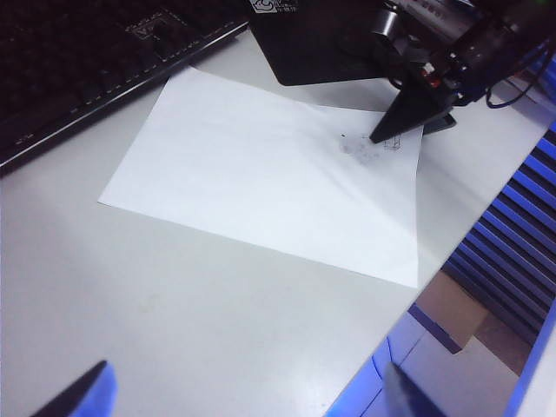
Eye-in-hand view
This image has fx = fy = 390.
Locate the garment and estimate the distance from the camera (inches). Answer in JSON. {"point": null, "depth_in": null}
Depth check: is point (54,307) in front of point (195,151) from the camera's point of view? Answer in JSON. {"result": true}
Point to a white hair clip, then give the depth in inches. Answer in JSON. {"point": null, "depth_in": null}
